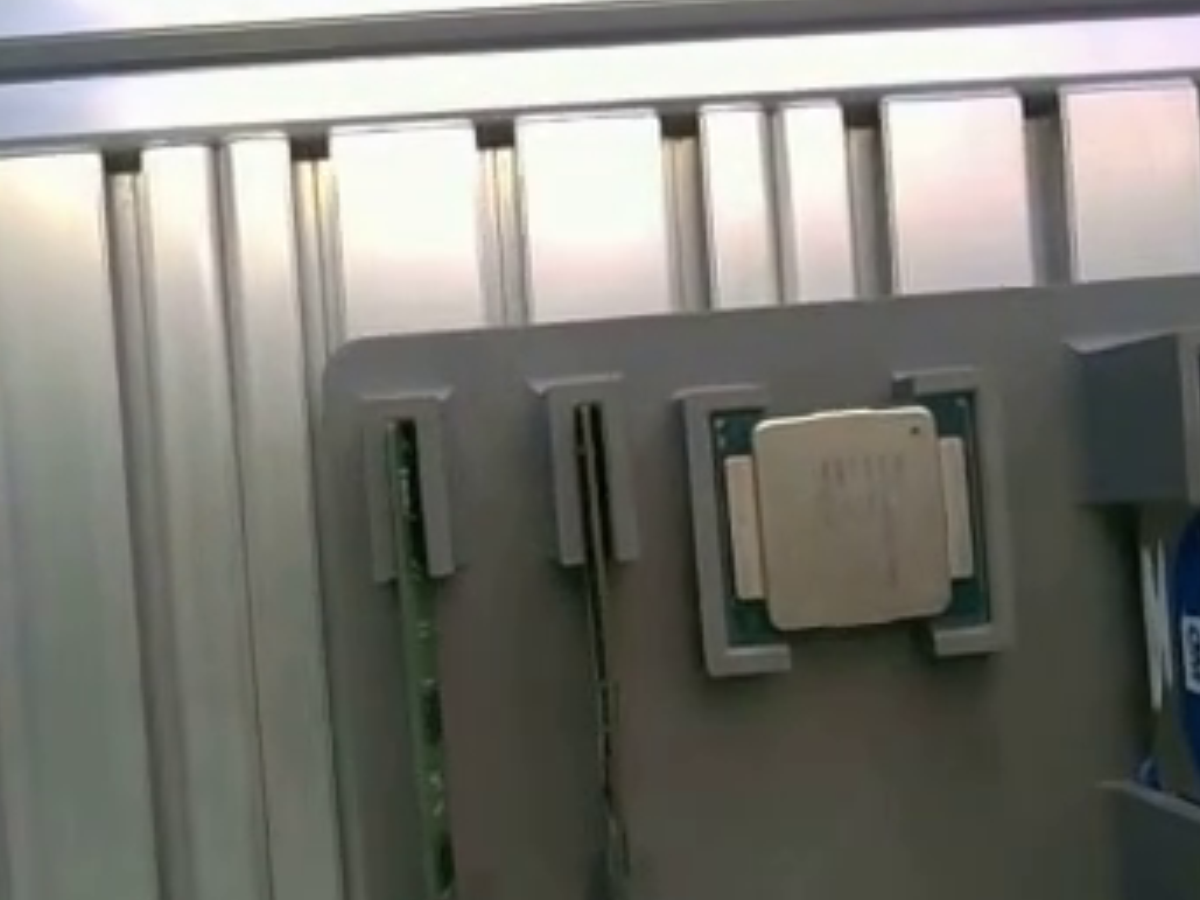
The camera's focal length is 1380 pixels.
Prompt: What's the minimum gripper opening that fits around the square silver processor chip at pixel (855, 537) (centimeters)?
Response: 3.7 centimeters

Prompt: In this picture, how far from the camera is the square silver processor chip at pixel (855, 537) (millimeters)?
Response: 278 millimeters

